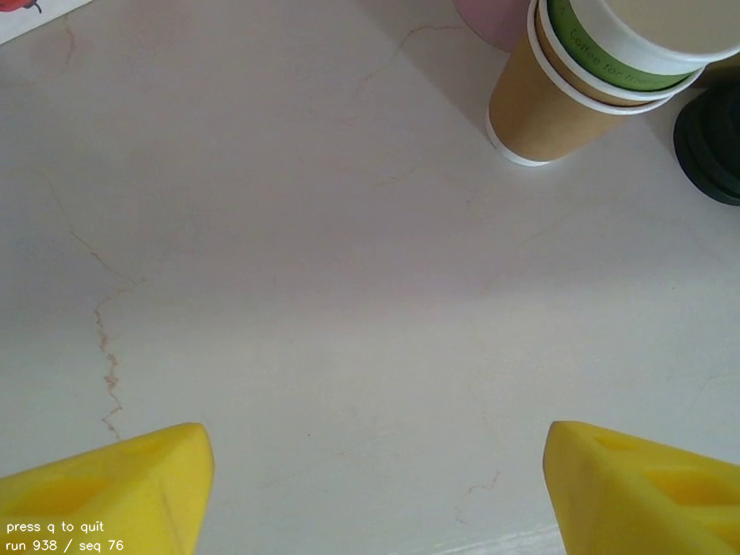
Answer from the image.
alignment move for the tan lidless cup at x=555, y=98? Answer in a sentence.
Pointing the fingers straight at the tan lidless cup at x=555, y=98 calls for a shift of 0.090 m to the right and 0.054 m up.
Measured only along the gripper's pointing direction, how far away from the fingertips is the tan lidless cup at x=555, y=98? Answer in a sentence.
The tan lidless cup at x=555, y=98 lies ahead of the gripper tips, along the gripper axis, by 0.174 m.
